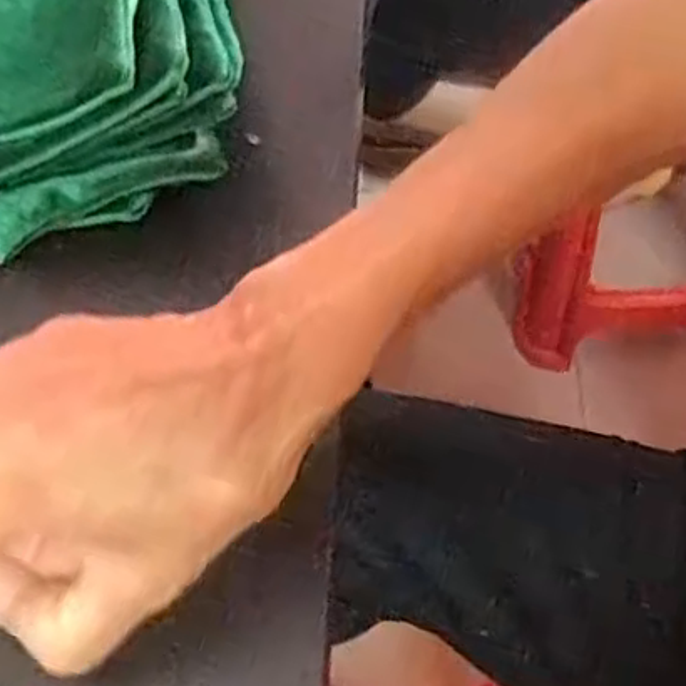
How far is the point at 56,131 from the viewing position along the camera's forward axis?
341 mm

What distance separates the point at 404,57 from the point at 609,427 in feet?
1.978

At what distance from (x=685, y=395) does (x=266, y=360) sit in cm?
107.1

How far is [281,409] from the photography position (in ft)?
0.807

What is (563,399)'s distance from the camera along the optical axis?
48.65 inches

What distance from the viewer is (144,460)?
23.9 centimetres

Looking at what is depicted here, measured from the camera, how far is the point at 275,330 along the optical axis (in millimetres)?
248

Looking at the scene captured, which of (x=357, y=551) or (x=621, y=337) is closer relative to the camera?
(x=357, y=551)

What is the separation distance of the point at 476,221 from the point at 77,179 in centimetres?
17.5

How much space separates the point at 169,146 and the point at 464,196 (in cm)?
15.7

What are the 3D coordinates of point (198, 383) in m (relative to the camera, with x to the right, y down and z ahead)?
(-0.036, 0.010, 0.244)

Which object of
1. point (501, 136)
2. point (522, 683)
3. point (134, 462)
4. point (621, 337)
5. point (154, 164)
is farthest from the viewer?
point (621, 337)

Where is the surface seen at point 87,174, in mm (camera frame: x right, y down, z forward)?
(-96, -64, 363)

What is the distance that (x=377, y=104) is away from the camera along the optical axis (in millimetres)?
907

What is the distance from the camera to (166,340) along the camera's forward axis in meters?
0.261

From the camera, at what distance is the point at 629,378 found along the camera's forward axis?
1.207 meters

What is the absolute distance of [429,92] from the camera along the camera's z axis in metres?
0.906

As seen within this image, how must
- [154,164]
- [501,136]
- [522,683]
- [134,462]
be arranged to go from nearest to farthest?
1. [134,462]
2. [501,136]
3. [154,164]
4. [522,683]

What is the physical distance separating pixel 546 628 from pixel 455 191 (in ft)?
0.953

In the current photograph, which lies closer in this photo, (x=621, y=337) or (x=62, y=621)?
(x=62, y=621)

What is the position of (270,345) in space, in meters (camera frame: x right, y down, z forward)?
(-0.018, 0.000, 0.246)

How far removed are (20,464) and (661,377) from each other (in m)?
1.081
